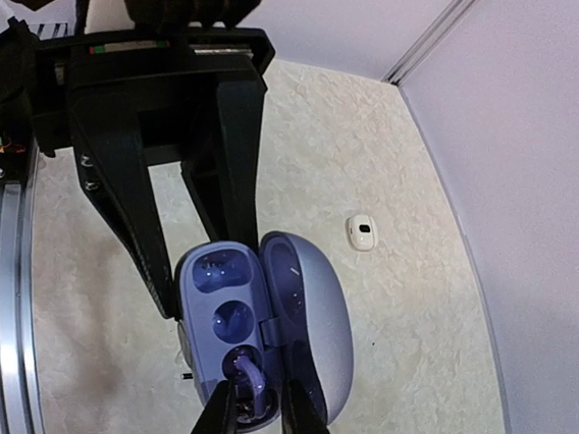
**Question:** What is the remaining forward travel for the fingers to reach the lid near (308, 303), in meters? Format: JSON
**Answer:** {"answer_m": 0.010}

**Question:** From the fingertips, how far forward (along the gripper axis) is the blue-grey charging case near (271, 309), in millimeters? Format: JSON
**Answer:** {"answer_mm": 22}

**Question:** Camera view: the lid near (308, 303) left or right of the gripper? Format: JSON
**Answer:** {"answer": "right"}

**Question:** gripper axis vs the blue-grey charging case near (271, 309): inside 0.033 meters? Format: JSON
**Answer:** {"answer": true}

